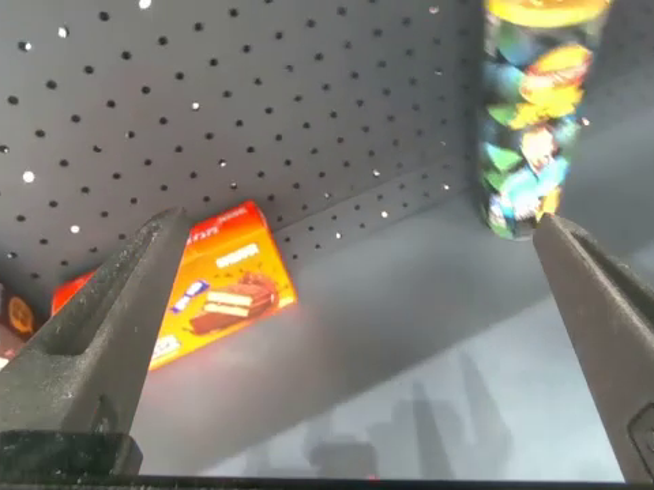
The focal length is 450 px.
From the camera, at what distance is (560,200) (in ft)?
1.46

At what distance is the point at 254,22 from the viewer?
312 mm

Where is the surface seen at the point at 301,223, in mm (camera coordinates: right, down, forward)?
(-24, -21, 433)

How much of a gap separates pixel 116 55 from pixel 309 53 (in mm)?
137

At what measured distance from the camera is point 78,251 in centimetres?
36.4

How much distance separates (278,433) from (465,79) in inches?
13.51

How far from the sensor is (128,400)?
86 mm

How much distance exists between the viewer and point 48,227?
0.34 metres

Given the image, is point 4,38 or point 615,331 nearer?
point 615,331

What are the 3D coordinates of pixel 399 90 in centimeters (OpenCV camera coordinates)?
(6.3, -13.4, 38.6)

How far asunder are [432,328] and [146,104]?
28.3 centimetres

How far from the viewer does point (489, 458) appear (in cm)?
29.5

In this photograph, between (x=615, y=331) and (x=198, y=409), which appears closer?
(x=615, y=331)

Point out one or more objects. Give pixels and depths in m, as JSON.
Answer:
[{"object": "orange box", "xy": [224, 286], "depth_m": 0.383}, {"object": "chip can", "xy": [523, 123], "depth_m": 0.344}]

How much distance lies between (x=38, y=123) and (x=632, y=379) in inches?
13.70

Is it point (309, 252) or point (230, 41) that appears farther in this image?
point (309, 252)

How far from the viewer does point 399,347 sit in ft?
1.21

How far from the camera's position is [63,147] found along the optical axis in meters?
0.31
